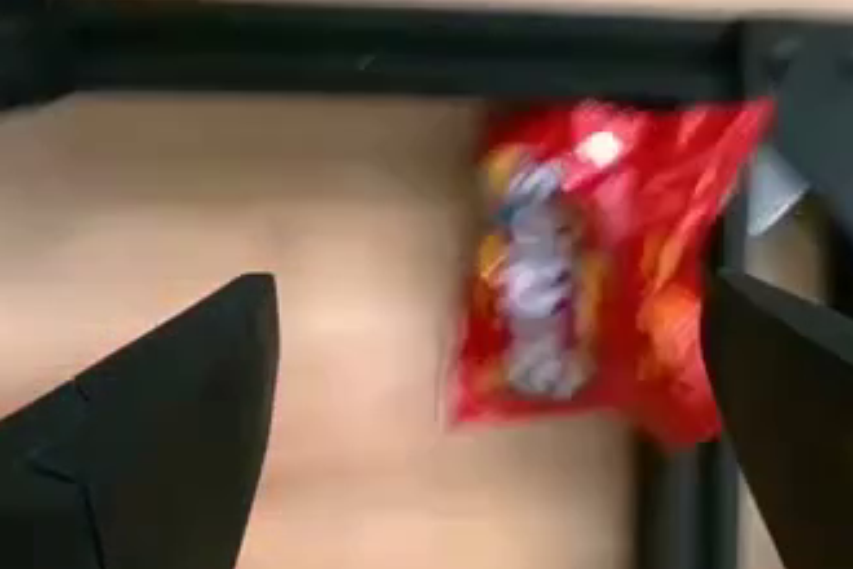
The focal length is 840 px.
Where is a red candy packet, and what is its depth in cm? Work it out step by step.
Location: (585, 290)
Endpoints: (588, 411), (628, 104)
Span in the image = sqrt((628 - 588)^2 + (411 - 104)^2) = 310 px
Actual span: about 7.0 cm
Depth = focal length * actual span / span in the image = 840 * 7.0 / 310 = 19.0 cm
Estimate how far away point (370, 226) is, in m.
0.193
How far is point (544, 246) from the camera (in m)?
0.182
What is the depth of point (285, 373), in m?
0.191
